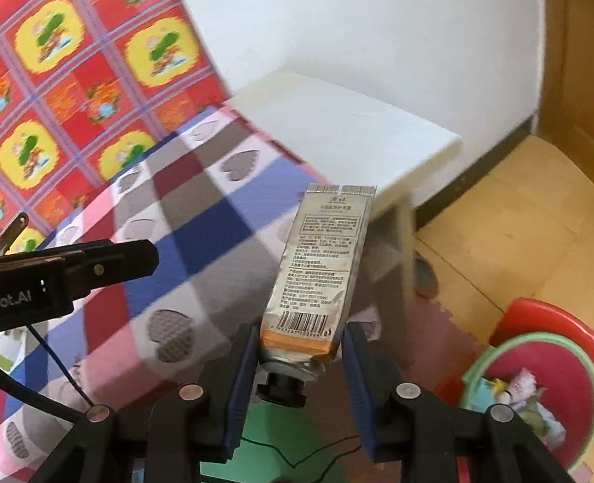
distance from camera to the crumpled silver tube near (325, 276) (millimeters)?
136
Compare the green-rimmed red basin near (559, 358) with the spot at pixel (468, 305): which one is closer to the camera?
green-rimmed red basin near (559, 358)
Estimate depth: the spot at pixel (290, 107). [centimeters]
42.2
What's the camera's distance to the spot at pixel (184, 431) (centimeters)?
6.2
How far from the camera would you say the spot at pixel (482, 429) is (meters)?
0.062
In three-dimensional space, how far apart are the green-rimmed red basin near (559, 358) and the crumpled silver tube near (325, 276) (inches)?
19.5
